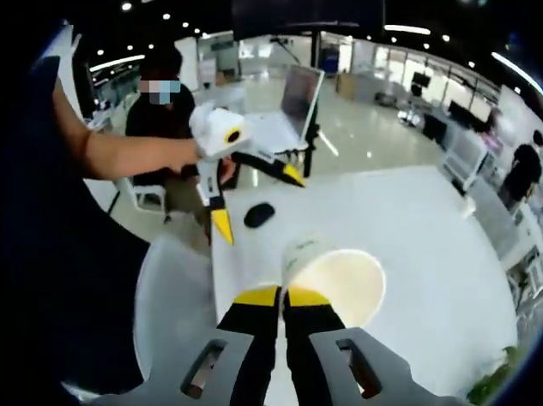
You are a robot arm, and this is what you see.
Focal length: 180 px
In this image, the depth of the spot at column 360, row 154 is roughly 2.337 meters.
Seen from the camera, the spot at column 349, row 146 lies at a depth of 2.496 meters.
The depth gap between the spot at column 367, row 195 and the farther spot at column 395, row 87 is 2.817 meters.
